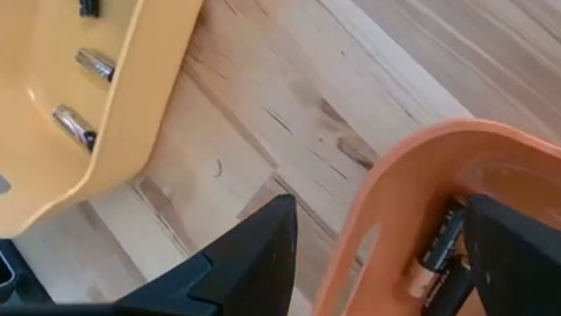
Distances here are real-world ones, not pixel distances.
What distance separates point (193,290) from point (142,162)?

Around 22.3 centimeters.

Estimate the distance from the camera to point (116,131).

Around 23.7 centimeters.

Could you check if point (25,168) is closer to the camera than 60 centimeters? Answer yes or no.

Yes.

